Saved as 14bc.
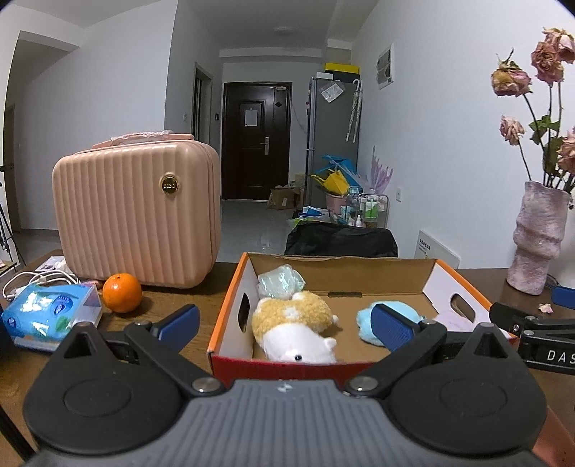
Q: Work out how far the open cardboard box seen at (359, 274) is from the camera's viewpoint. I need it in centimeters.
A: 42.2cm.
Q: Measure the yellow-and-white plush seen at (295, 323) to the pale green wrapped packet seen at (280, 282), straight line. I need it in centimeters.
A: 9.1cm.
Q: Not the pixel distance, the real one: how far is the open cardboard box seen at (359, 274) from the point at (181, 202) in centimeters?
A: 29.4cm.
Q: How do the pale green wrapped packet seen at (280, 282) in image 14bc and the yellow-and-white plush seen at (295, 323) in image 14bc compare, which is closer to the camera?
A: The yellow-and-white plush.
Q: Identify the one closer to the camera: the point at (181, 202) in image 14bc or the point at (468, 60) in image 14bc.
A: The point at (181, 202) in image 14bc.
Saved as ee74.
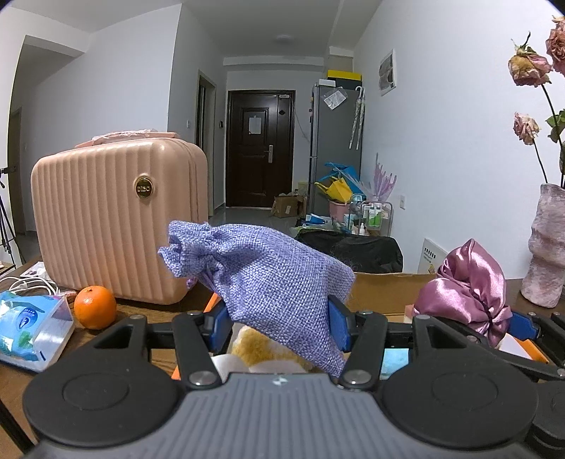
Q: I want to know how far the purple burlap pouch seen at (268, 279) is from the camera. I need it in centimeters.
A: 13.3cm.
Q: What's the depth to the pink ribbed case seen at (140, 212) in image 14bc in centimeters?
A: 35.9cm.
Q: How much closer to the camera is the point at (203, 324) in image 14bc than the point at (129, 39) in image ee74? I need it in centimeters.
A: 158.5cm.
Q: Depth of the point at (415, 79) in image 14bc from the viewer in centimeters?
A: 134.0cm.
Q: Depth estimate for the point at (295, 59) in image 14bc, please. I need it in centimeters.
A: 384.3cm.
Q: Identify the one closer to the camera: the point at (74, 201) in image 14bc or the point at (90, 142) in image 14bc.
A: The point at (74, 201) in image 14bc.
